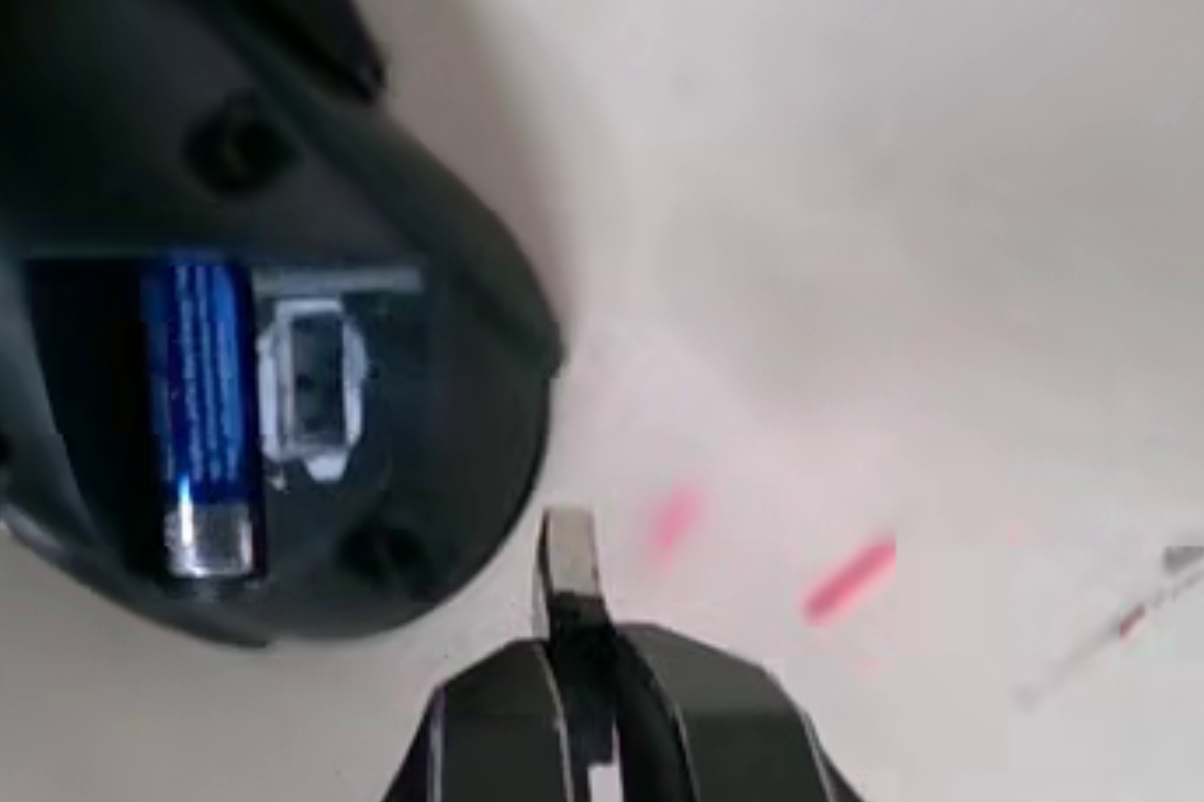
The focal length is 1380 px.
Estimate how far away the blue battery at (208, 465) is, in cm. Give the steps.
True span ≈ 3.2 cm
Edges: (193, 261), (217, 578)
Apparent span = √((217 - 193)² + (578 - 261)²) = 318 px
Distance from the camera = focal length × true span / apparent span = 1380 × 3.2 / 318 = 13.9 cm
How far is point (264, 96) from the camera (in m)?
0.126
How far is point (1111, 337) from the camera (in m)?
0.129
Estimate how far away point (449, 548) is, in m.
0.144
